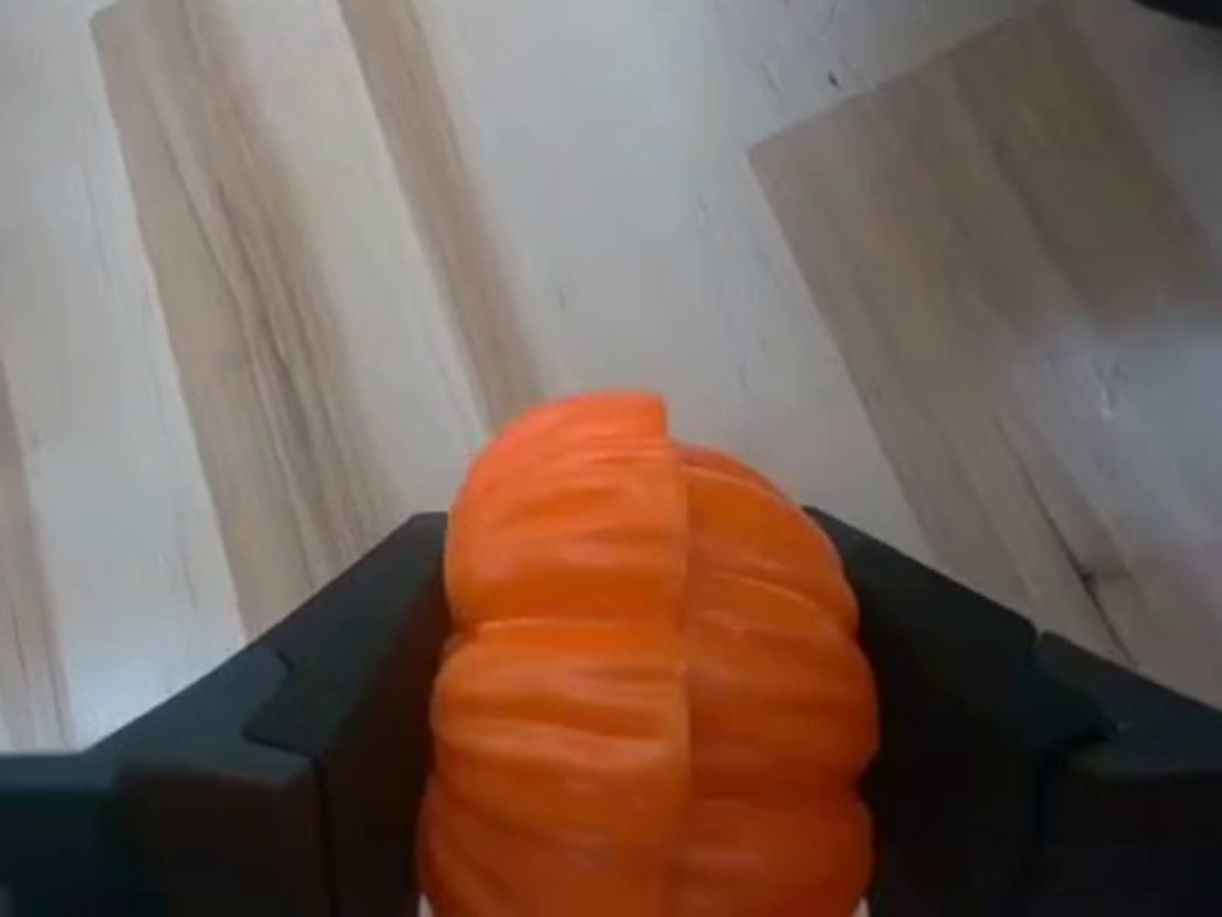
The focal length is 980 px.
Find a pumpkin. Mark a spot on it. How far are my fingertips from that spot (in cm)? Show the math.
Where the fingertips would meet: pixel (619, 542), depth ≈ 10.9 cm
Pumpkin: pixel (651, 688), depth ≈ 6.7 cm
Forward = object depth − fingertip depth = 6.7 − 10.9 = -4.2 cm
Right of the fingertips ≈ -0.2 cm
Down from the fingertips ≈ 0.3 cm
Straight-line distance = √(forward² + right² + down²) = √((-4.2)² + (-0.2)² + 0.3²) = 4.2 cm
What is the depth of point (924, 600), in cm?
8.0
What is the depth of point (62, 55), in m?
0.168
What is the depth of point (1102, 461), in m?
0.104
